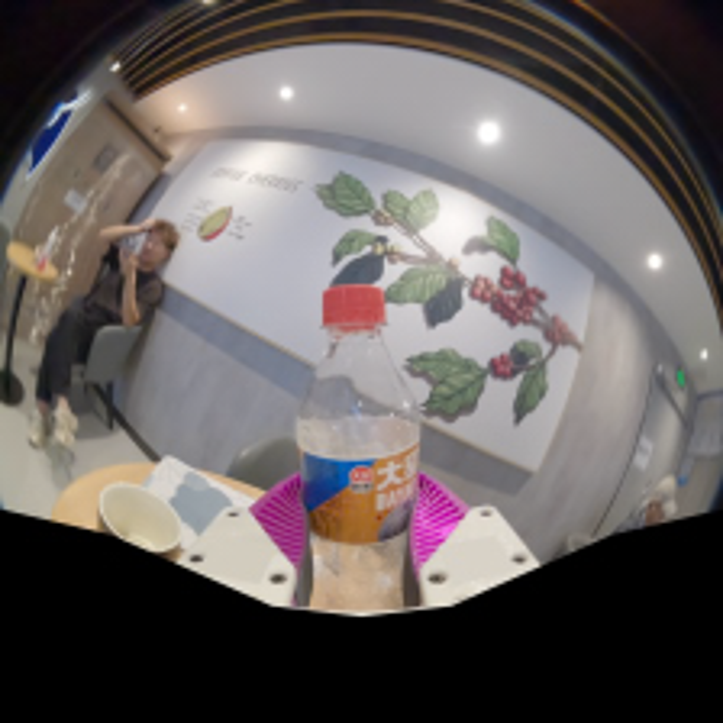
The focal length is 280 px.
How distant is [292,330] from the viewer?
4.176 feet

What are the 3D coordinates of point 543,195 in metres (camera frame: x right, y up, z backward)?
(1.013, 0.918, -1.108)

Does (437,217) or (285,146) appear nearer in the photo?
(437,217)

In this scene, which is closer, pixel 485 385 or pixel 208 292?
pixel 485 385

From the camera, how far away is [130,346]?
131.1 cm

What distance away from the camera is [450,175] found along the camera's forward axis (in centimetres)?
128.6

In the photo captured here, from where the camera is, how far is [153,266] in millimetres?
1323

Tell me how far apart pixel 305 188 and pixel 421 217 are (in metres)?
0.66

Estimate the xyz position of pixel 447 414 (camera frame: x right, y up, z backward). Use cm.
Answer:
(37.4, -23.8, -118.7)

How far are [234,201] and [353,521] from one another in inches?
70.73

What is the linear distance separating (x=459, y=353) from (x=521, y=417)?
0.44 meters

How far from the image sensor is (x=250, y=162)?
139.5 centimetres

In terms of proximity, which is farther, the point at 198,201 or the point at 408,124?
the point at 198,201

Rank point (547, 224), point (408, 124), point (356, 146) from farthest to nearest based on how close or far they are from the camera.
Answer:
1. point (356, 146)
2. point (547, 224)
3. point (408, 124)

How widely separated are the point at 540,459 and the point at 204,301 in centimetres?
193.0

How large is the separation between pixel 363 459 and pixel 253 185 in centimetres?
179.6

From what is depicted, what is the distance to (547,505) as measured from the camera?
1154 millimetres

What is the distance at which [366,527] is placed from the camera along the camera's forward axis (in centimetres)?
10.2

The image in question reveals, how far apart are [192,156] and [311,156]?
1251 mm

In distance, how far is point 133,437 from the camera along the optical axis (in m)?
1.41

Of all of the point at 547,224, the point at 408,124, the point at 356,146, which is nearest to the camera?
the point at 408,124

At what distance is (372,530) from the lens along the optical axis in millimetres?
103

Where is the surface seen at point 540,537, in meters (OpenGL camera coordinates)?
(1.050, -1.039, -1.138)
